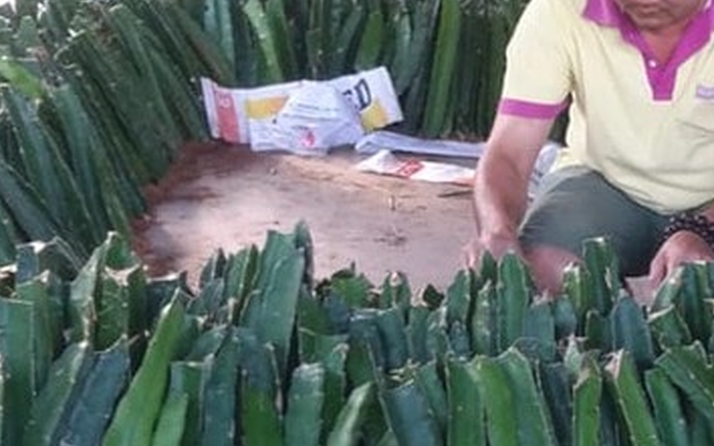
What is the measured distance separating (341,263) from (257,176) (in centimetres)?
86

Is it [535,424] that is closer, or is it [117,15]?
[535,424]

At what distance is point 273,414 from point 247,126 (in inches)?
136

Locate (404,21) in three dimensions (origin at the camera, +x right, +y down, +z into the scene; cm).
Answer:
(18, -74, 591)

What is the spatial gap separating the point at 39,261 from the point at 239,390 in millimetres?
593

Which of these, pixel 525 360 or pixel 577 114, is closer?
pixel 525 360

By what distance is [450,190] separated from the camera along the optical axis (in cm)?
545

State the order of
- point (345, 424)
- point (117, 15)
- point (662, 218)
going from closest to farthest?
1. point (345, 424)
2. point (662, 218)
3. point (117, 15)

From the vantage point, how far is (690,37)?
3.57 metres

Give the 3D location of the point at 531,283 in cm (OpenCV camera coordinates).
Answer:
(31, 11, 287)

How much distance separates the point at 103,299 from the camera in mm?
2702

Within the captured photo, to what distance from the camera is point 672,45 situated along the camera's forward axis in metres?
3.59

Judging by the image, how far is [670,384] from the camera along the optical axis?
2.44 m

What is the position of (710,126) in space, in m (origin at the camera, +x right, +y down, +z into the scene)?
(0.83, -0.23, 3.72)

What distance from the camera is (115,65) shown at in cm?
498

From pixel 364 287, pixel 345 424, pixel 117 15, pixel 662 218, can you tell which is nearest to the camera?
pixel 345 424

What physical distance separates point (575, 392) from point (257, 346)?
51cm

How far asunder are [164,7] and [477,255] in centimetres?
250

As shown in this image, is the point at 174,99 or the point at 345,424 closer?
the point at 345,424

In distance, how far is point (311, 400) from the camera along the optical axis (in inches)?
94.9

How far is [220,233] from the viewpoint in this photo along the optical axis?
196 inches

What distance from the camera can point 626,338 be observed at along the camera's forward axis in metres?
2.61

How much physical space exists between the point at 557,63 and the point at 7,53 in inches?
66.3
